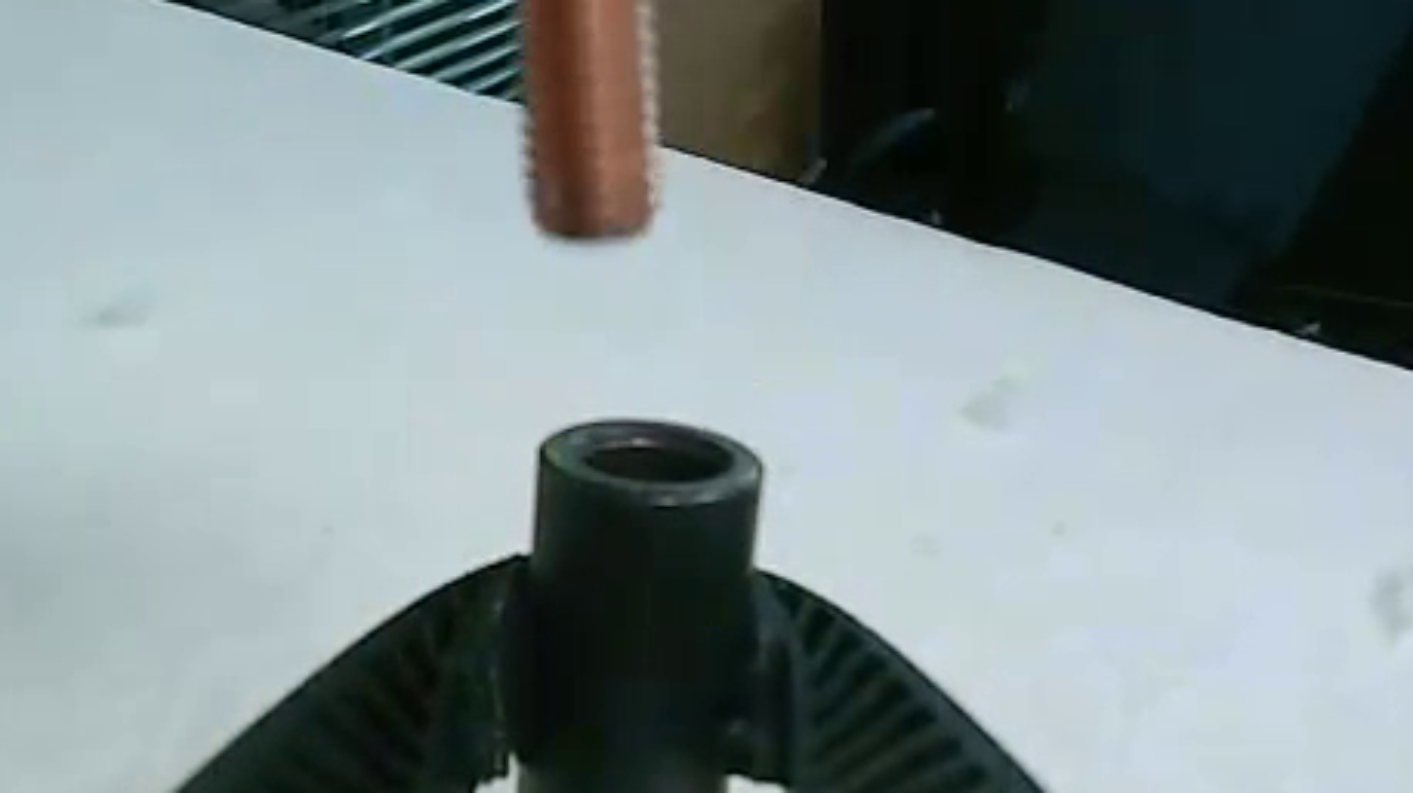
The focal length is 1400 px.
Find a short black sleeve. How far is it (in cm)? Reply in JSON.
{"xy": [637, 655], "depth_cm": 12.2}
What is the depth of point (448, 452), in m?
0.336
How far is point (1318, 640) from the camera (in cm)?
28.6
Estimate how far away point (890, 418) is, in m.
0.347
